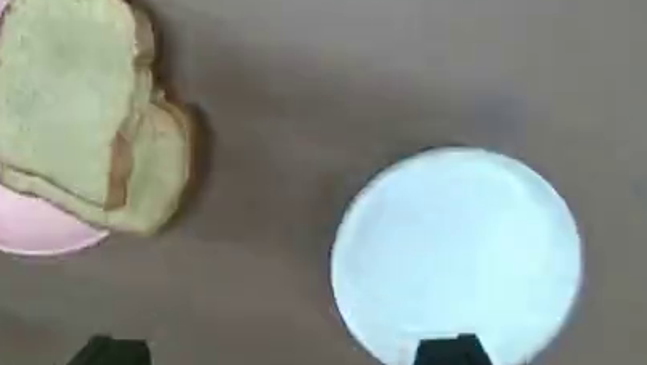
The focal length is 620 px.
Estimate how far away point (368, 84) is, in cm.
45.6
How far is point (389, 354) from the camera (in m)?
0.483
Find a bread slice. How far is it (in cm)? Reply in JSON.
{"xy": [69, 82], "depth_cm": 41.4}
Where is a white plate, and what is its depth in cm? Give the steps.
Location: (458, 241)
Edge pixels: (331, 261), (580, 261)
Apparent span = 580 - 331 = 249 px
True span ≈ 18.8 cm
Depth = focal length × true span / apparent span = 620 × 18.8 / 249 = 46.8 cm
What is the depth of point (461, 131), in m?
0.462
